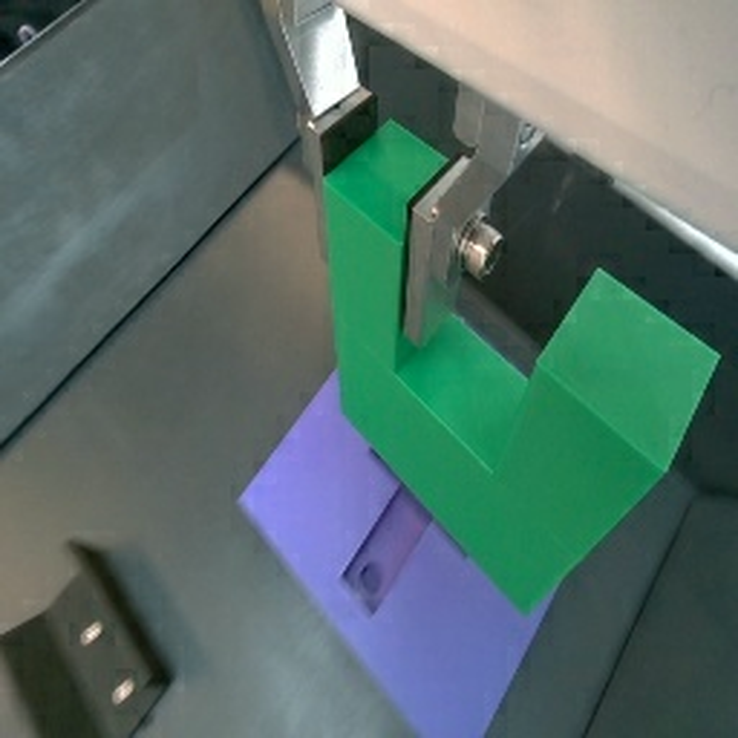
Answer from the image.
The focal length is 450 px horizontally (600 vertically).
Input: What's the 3D distance the surface at (624, 327) to the surface at (393, 595)?
Output: It's about 11.1 inches.
Input: What is the distance between the camera and the surface at (33, 358)?
Output: Somewhere near 18.4 inches.
Input: If you measured from the camera, would the surface at (393, 595) or the surface at (609, 465) be closer?
Output: That would be the surface at (609, 465).
